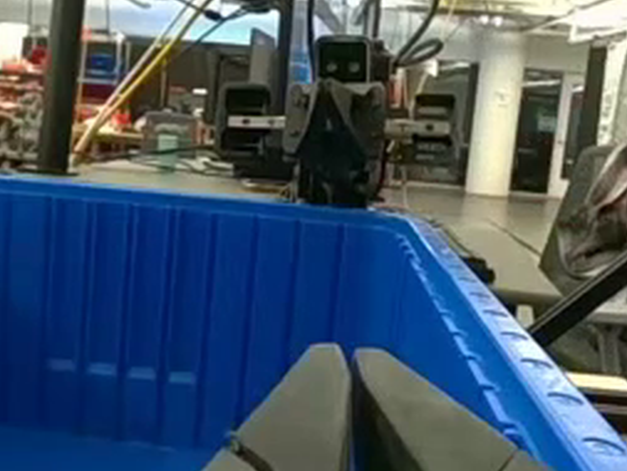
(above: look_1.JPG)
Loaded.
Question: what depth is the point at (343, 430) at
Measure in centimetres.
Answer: 8.0 centimetres

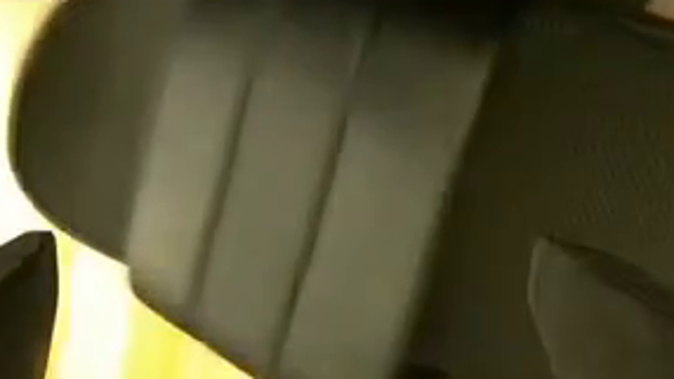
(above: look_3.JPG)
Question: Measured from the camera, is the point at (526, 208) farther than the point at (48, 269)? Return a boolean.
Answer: true

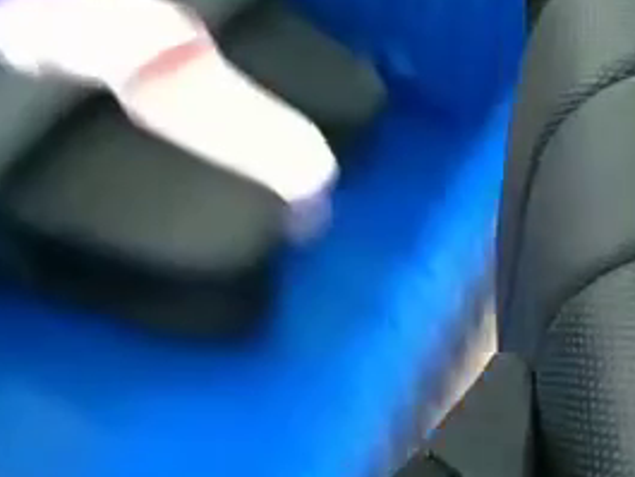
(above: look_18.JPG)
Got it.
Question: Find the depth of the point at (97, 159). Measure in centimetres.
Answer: 51.7 centimetres

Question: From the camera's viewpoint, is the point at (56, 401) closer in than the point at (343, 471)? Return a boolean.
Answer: false

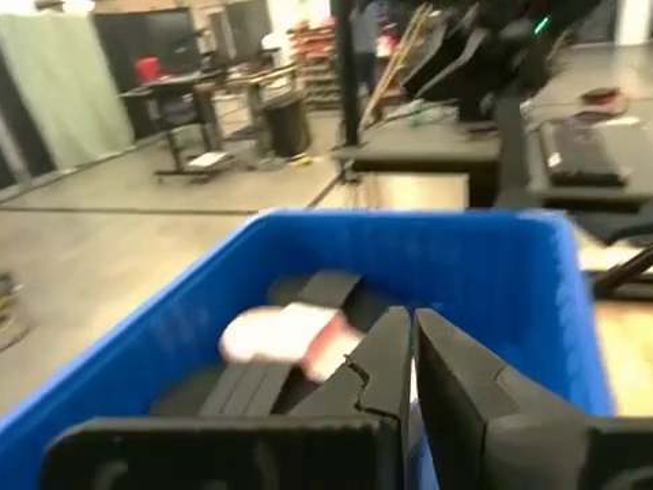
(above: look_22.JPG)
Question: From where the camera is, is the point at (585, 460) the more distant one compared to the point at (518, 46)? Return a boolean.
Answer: false

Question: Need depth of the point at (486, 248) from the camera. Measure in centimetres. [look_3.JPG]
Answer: 20.0 centimetres

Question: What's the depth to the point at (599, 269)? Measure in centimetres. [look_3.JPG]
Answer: 9.7 centimetres

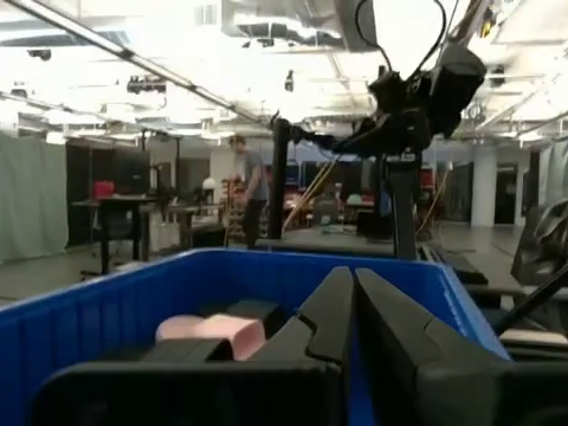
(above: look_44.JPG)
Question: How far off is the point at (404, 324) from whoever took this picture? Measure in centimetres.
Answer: 6.9 centimetres

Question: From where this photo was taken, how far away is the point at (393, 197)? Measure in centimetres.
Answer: 79.6 centimetres

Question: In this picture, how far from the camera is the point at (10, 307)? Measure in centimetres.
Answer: 37.7 centimetres

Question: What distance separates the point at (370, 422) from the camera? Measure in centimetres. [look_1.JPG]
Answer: 8.9 centimetres

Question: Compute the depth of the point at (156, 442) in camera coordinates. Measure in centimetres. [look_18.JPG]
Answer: 48.0 centimetres

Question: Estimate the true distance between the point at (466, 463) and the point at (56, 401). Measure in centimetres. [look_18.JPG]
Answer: 46.2 centimetres

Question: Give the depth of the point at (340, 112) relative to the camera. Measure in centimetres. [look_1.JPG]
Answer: 56.2 centimetres

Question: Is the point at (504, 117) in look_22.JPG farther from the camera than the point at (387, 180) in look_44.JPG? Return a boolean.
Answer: false

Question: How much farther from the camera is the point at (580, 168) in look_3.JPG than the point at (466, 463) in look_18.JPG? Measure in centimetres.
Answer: 12.3 centimetres

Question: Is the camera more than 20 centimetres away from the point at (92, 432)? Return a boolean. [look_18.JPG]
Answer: true

